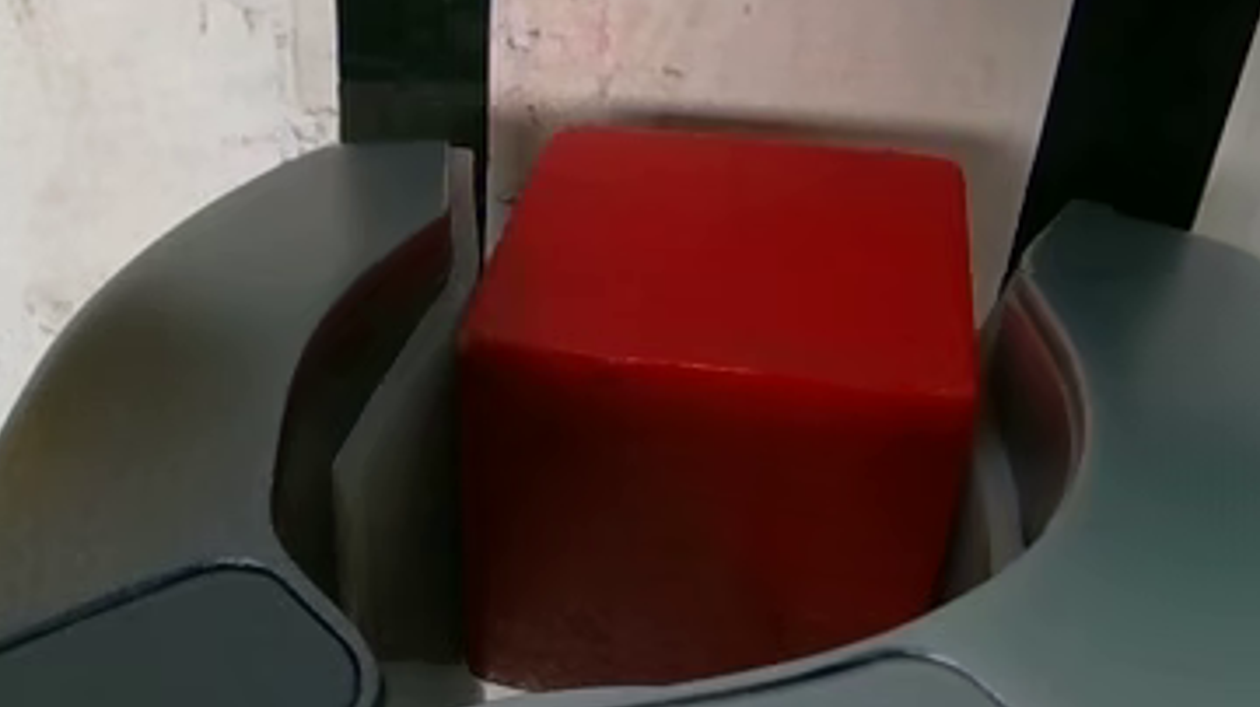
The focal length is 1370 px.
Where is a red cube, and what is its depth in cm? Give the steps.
Location: (715, 355)
Endpoints: (463, 409), (974, 409)
Size in pixels = 974 - 463 = 511 px
Physical size ~ 3.9 cm
Depth = focal length * physical size / size in pixels = 1370 * 3.9 / 511 = 10.5 cm
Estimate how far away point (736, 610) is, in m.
0.115
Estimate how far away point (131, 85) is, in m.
0.169
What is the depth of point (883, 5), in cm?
14.4
